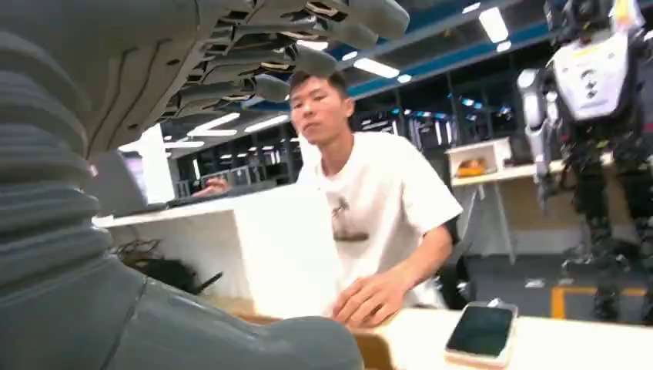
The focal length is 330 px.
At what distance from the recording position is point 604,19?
4.511 ft

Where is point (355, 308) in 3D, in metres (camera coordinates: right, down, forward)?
(0.035, 0.200, 0.563)

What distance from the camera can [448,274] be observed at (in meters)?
0.844

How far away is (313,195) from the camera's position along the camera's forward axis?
1.953 ft

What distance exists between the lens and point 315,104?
0.747m

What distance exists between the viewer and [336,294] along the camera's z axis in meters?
0.615

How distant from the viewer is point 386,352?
242mm

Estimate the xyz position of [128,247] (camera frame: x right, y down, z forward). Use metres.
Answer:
(-0.559, 0.152, 0.891)

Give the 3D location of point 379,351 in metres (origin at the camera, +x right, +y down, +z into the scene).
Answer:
(0.033, 0.118, 0.244)

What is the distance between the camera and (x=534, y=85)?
156.8 cm

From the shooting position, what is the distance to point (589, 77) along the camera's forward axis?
4.381 feet

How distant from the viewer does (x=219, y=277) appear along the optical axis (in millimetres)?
755
